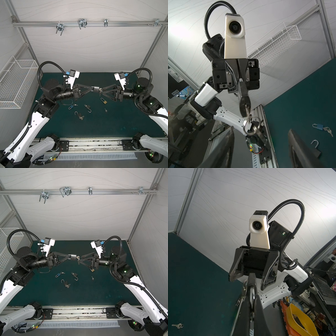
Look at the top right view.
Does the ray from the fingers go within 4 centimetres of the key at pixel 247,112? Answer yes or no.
Yes
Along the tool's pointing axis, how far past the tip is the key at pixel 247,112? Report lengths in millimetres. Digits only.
19
